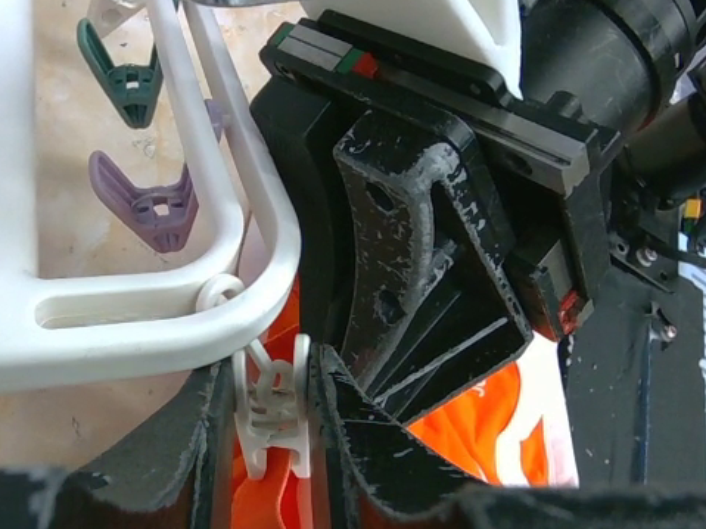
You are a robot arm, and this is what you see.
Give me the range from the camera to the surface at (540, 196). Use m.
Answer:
0.147
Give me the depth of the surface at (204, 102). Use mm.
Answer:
162
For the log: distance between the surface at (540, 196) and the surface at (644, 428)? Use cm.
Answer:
31.6
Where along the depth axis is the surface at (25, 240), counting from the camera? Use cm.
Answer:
11.8
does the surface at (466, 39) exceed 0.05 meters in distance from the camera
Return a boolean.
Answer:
True
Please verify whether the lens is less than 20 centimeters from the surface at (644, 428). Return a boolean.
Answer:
False
